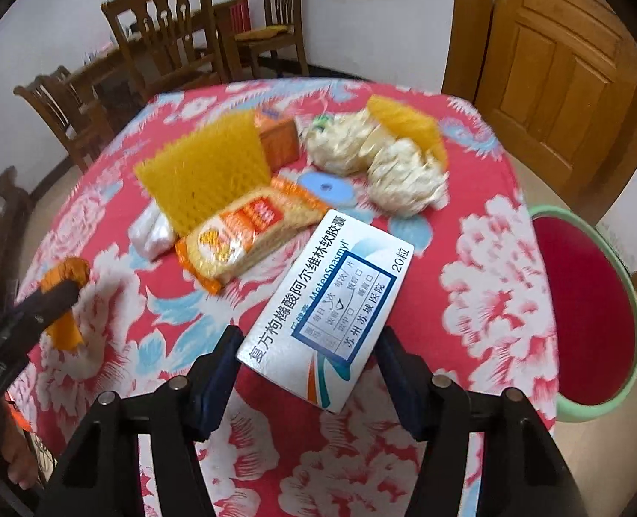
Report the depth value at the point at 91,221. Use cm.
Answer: 21 cm
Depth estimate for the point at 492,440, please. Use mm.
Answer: 54 mm
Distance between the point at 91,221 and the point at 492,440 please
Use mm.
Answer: 365 mm
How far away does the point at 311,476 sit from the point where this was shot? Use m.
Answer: 0.10 m
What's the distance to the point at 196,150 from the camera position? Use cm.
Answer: 14 cm
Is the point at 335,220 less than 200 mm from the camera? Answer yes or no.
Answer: Yes
